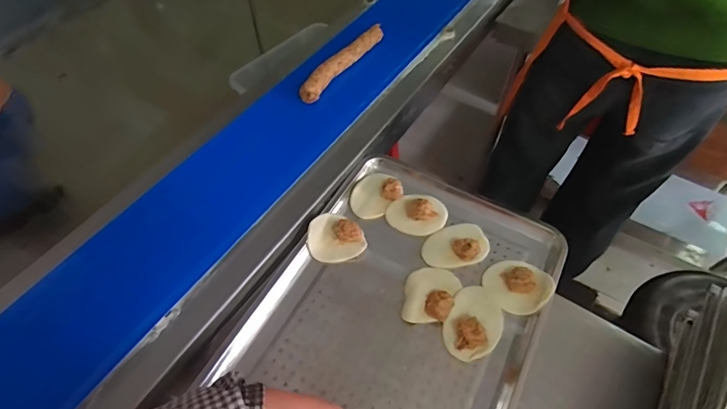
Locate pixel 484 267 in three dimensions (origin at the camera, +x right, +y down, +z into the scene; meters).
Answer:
(0.201, 0.104, 0.678)

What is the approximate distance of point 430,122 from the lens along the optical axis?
5.968ft

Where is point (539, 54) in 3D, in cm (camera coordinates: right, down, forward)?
(39.6, -33.8, 91.8)

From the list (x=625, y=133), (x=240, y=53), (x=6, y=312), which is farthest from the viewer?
(x=240, y=53)

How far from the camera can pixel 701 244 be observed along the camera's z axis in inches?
55.43

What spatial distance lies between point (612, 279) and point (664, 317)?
0.79 m

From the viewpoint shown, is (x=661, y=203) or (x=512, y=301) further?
(x=661, y=203)

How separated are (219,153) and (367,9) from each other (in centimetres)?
57.4

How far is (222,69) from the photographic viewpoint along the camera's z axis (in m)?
1.34

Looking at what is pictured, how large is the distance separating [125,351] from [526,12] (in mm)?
1239

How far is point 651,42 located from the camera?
0.71 m

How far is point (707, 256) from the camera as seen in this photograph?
4.591ft

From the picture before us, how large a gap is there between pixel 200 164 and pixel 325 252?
11.15 inches

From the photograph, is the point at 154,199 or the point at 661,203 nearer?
the point at 154,199

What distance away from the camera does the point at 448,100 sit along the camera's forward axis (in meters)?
1.78

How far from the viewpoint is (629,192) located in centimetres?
100.8

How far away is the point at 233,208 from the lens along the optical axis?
749mm

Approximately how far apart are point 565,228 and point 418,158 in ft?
2.86

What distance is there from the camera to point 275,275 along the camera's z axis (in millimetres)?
655

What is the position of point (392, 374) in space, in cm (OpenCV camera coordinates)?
(4.1, 24.0, 57.7)

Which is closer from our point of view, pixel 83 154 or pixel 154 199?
pixel 154 199

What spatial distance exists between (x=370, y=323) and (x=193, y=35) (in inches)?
41.10

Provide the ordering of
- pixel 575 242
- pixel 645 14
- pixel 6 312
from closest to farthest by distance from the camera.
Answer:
pixel 6 312 < pixel 645 14 < pixel 575 242
